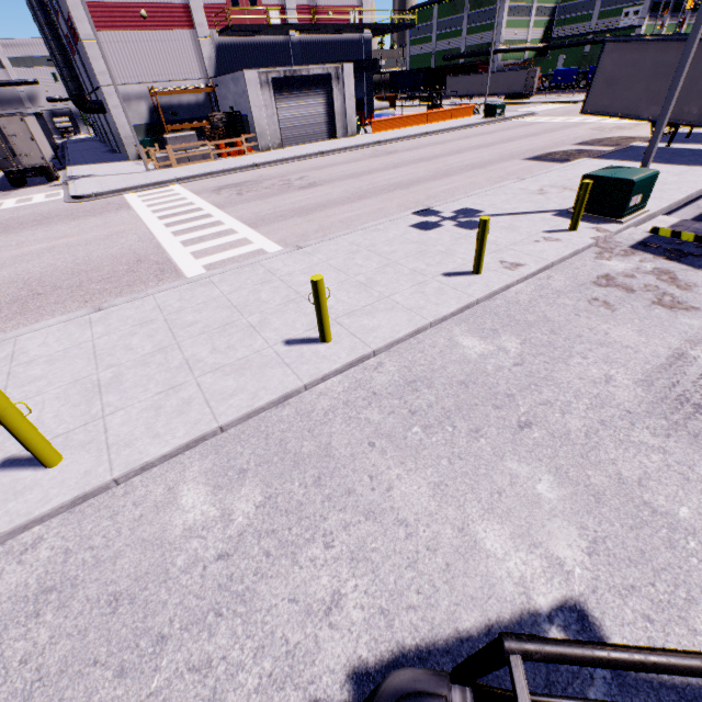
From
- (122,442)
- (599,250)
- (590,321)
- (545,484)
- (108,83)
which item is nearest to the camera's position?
(545,484)

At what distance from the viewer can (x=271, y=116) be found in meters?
25.9

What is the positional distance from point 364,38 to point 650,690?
45.8 m

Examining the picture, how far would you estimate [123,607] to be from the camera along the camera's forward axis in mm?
3221

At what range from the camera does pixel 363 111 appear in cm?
3794

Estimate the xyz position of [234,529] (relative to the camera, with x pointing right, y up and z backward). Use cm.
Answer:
(-124, -189, -372)

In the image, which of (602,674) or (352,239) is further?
(352,239)

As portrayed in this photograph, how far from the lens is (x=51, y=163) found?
82.5 feet

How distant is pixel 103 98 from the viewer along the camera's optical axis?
26.6 meters

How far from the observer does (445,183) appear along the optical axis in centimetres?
1547

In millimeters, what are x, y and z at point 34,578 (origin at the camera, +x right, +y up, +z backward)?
(-3140, -2258, -3482)

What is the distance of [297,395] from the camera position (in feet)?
17.3

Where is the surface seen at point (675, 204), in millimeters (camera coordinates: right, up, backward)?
(9761, 4410, -10570)

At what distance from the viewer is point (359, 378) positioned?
5.46m

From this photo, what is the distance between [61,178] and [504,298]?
108ft

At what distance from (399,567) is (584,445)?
8.70 ft

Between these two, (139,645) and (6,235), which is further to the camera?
(6,235)

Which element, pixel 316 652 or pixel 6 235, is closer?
pixel 316 652

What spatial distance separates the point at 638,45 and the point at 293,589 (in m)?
22.5

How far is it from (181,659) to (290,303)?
5648 millimetres

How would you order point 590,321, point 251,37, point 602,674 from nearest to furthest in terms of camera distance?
1. point 602,674
2. point 590,321
3. point 251,37

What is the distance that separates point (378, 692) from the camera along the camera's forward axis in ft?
5.83

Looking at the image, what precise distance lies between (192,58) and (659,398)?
3738 cm
